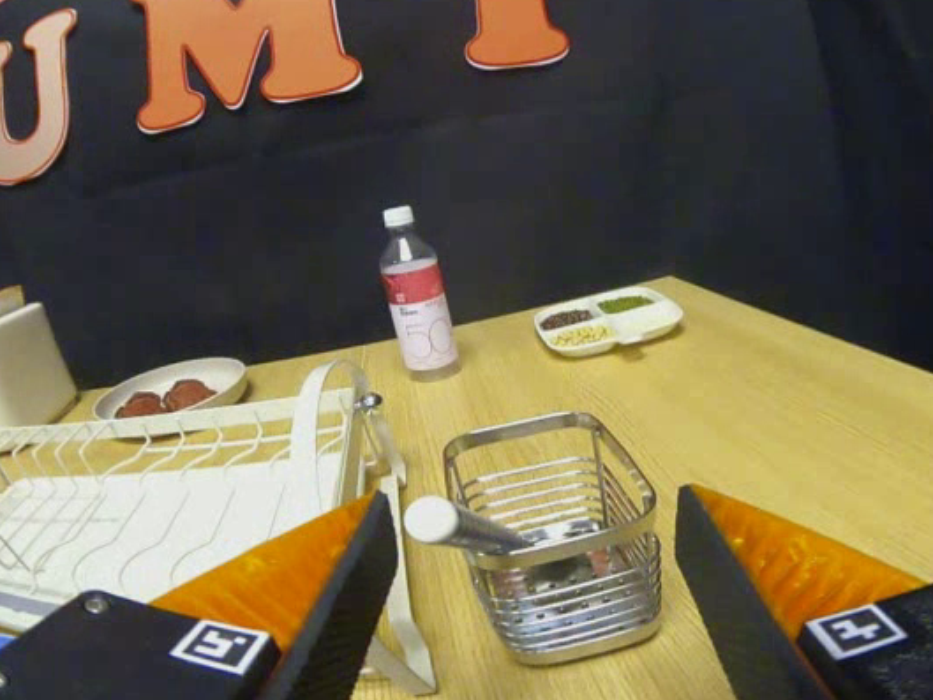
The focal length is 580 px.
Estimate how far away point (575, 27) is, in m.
0.783
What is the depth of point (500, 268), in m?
0.811
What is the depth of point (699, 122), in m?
0.832
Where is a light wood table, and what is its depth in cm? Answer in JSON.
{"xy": [789, 436], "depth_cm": 33.4}
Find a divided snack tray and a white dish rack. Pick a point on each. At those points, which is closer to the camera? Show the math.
Divided snack tray: at (609, 320), depth ≈ 59.3 cm
White dish rack: at (119, 498), depth ≈ 34.4 cm
Compare the depths: 34.4 < 59.3
Closer to the camera: white dish rack
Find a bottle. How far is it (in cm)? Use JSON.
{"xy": [417, 295], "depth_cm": 54.4}
